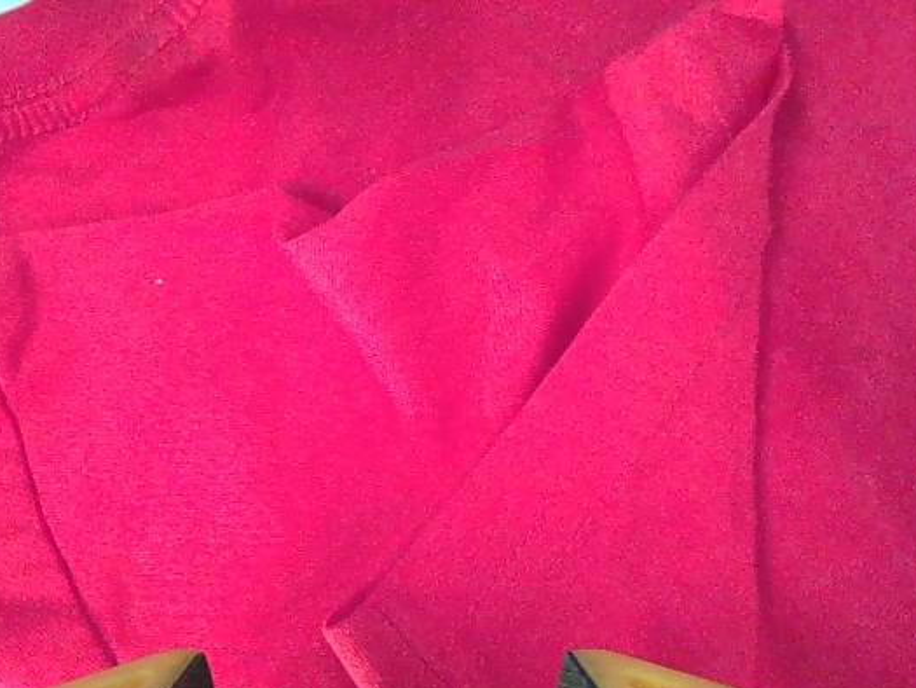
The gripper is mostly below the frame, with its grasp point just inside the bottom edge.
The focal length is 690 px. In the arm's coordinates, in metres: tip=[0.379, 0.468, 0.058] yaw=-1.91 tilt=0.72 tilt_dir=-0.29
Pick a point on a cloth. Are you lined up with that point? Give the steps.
Cloth: pixel (391, 353)
Where the gripper would land if it went straight down: (392, 674)
Error right in the image ≈ 0.001 m
Error up in the image ≈ 0.058 m
Image right, in the arm's axes = (cos(yaw), sin(yaw)) = (cos(-1.91), sin(-1.91)) = (-0.333, -0.943)
Image up, in the arm's axes = (-sin(yaw), cos(yaw)) = (0.943, -0.333)
Move = error right · image right + error up · image up = 0.001 · (-0.333, -0.943) + 0.058 · (0.943, -0.333) = (0.054, -0.020) m
Goal = tip + move = (0.379, 0.468) + (0.054, -0.020) = (0.433, 0.448) m
Distance to move = √(0.054² + (-0.020)²) = 0.058 m
Lined up (within 0.02 m)? 0.058 ≥ 0.02, so no
